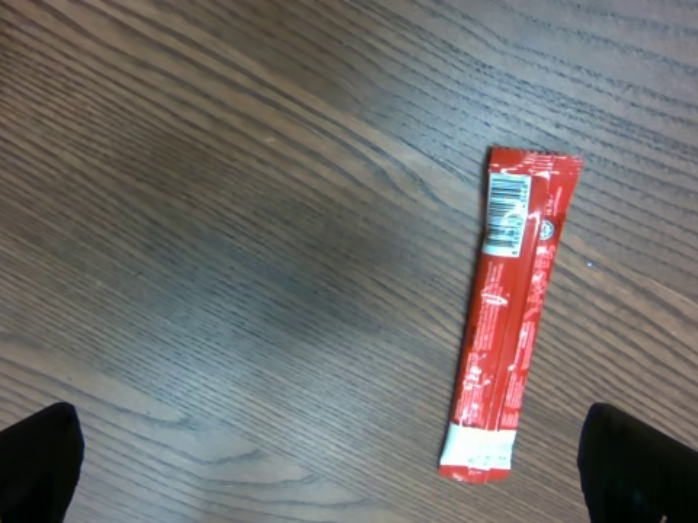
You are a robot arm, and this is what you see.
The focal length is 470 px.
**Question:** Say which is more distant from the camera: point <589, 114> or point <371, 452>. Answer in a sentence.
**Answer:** Of point <589, 114> and point <371, 452>, the more distant from the viewpoint is point <371, 452>.

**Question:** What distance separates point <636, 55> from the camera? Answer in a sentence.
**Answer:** The photo places point <636, 55> at a depth of 19 cm.

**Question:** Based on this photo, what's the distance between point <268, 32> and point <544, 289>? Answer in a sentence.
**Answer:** Going straight from point <268, 32> to point <544, 289> covers 15 cm.

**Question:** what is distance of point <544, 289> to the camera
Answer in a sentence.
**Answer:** The distance between the lens and point <544, 289> is 20 cm.

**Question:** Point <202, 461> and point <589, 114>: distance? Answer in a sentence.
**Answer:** The segment joining point <202, 461> and point <589, 114> has a length of 24 cm.

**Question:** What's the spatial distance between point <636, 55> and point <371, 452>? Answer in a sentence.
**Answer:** Point <371, 452> lies at a distance from point <636, 55> of about 21 cm.

